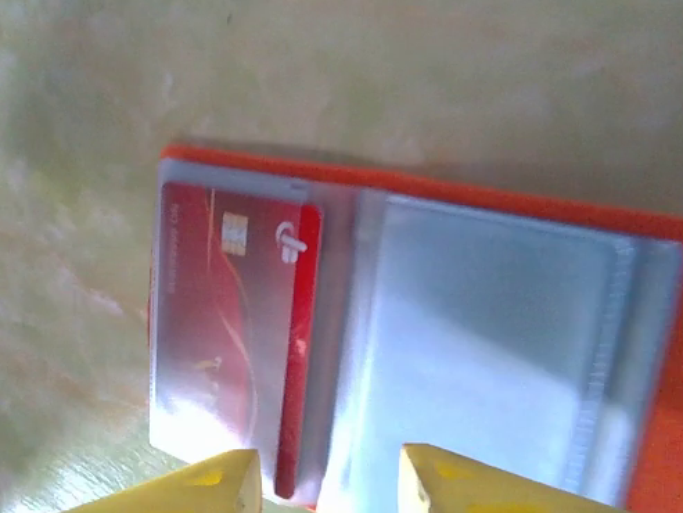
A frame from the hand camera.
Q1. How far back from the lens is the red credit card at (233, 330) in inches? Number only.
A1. 6.1

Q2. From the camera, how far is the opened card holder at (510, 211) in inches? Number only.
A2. 4.9

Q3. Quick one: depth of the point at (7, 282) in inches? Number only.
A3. 8.5

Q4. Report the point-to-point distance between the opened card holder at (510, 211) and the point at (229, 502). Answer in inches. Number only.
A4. 3.5

